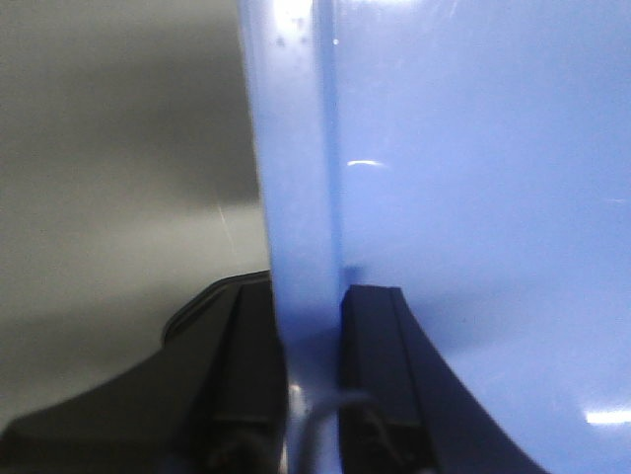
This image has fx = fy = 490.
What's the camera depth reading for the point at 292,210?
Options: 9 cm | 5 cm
9 cm

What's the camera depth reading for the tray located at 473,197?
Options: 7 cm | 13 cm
13 cm

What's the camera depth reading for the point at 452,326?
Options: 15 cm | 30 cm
15 cm

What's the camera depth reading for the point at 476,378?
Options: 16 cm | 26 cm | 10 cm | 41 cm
16 cm

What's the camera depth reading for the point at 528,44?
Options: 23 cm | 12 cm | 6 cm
12 cm

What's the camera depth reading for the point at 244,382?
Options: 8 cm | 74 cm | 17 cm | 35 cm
8 cm

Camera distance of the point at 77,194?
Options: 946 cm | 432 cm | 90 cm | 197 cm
90 cm

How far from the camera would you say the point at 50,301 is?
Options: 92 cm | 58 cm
92 cm

